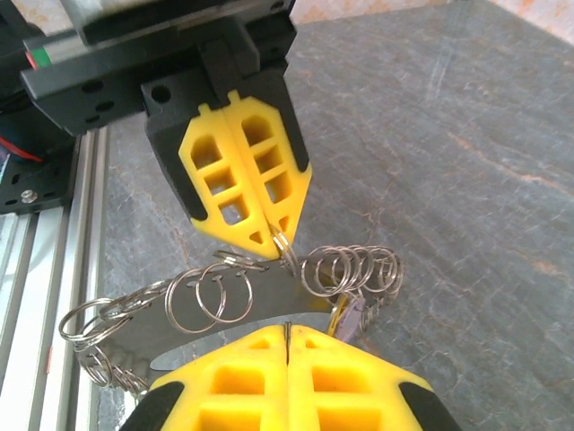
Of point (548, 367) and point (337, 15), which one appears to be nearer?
point (548, 367)

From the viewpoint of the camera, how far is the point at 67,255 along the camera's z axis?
31.3 cm

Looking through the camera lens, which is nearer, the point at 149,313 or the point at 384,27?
the point at 149,313

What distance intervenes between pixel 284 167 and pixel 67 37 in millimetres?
81

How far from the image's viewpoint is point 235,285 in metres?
0.144

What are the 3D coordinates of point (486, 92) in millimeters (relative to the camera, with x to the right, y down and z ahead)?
(264, -161, 468)

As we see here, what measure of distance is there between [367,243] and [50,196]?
31.3cm

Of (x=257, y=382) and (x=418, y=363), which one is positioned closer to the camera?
(x=257, y=382)

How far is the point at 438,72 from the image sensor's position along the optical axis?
50.5 cm

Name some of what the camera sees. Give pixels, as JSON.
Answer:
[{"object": "yellow-orange tag", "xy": [337, 313]}, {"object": "keyring", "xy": [288, 254]}]

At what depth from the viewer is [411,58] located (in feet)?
1.747

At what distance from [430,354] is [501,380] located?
0.157ft

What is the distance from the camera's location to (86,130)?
0.133m

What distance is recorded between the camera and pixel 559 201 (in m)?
0.340

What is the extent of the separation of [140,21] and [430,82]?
46.8 cm

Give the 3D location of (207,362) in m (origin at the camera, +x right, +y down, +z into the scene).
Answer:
(-0.017, 0.031, 0.071)

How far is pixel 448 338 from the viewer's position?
257 mm

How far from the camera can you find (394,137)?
0.409 meters
